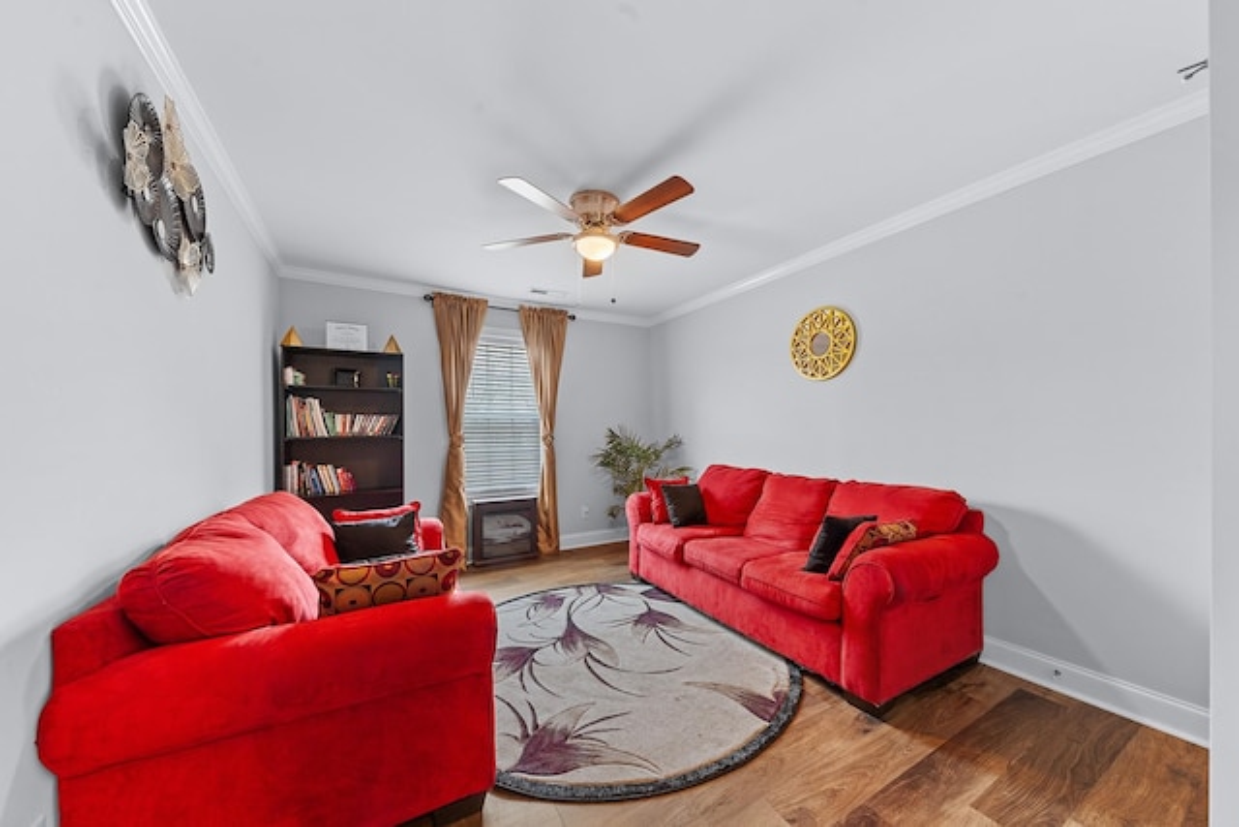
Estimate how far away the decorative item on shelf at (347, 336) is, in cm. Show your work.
Endpoints: (325, 335), (368, 338)
Real size ≈ 35.6 cm
Size in pixels = √((368 - 325)² + (338 - 335)²) = 43 px
Focal length ≈ 480 px
Distance = focal length · real size / size in pixels = 480 · 35.6 / 43 = 397.4 cm
